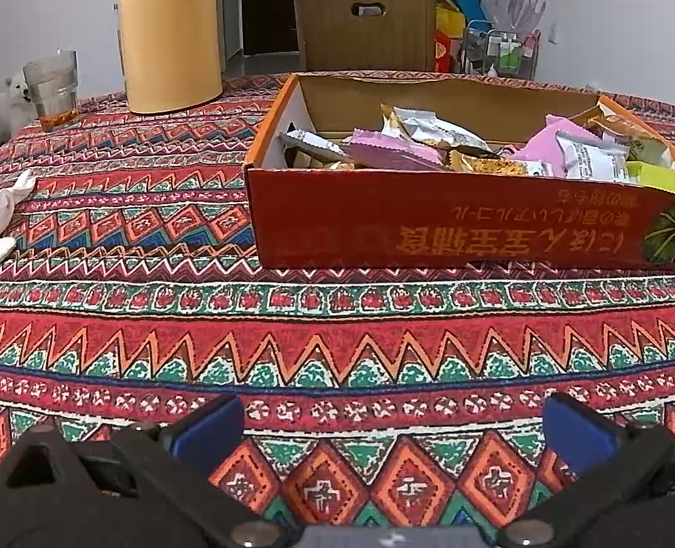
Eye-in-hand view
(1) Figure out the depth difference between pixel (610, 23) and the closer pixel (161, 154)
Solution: Approximately 77.6 centimeters
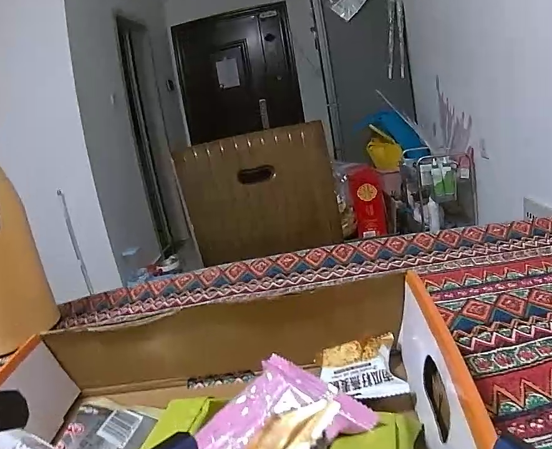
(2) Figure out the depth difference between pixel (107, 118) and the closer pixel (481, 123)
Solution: Approximately 126.4 centimeters
